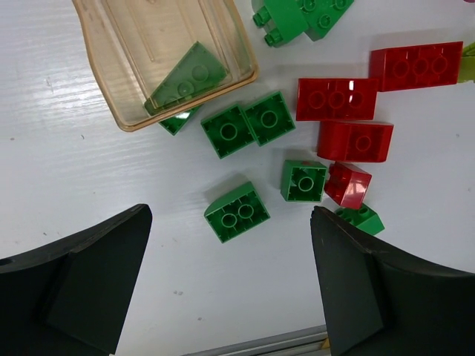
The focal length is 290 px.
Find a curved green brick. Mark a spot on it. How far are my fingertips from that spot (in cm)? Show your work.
Where the fingertips would meet: pixel (225, 213), depth ≈ 14.9 cm
Curved green brick: pixel (304, 177), depth ≈ 24.1 cm
Forward = object depth - fingertip depth = 24.1 - 14.9 = 9.2 cm
Right of the fingertips ≈ 6.1 cm
Down from the fingertips ≈ -1.9 cm
Straight-line distance = √(forward² + right² + down²) = √(9.2² + 6.1² + (-1.9)²) = 11.2 cm
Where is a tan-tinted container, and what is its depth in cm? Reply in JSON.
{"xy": [137, 38], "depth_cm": 21.1}
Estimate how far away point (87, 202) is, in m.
0.246
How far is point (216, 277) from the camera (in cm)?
28.8
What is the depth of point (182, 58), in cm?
21.3
